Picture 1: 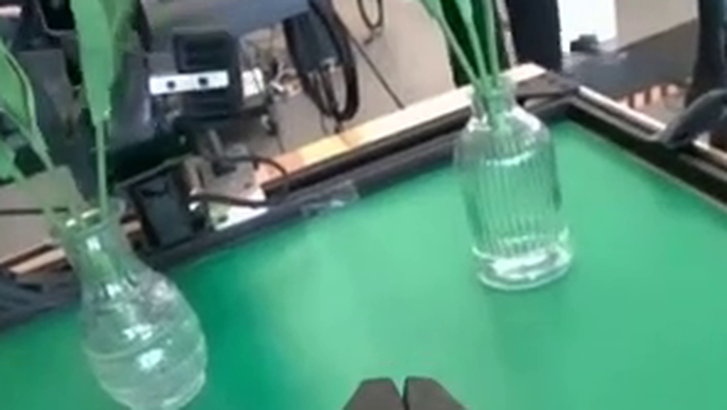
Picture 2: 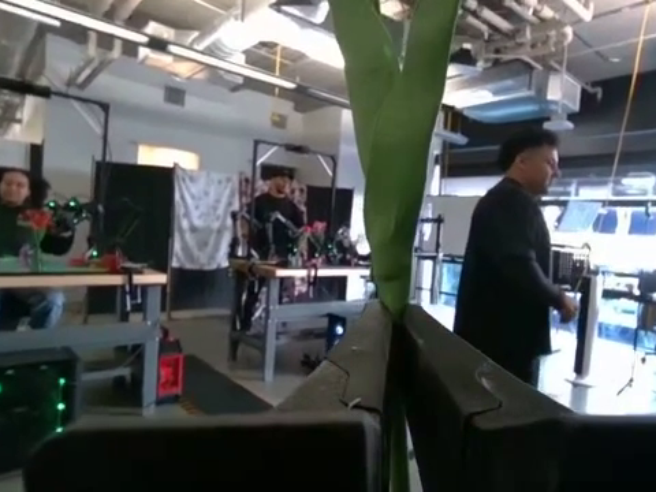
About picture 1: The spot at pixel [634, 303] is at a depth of 47.2 centimetres.
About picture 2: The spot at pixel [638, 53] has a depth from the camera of 393.8 centimetres.
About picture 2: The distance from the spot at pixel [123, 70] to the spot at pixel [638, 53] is 504.7 centimetres.
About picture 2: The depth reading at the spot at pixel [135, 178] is 526.3 centimetres.
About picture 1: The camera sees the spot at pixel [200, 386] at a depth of 51.1 centimetres.
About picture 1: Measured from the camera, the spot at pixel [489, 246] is 51.5 centimetres away.
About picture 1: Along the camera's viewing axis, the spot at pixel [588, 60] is 335.3 centimetres out.
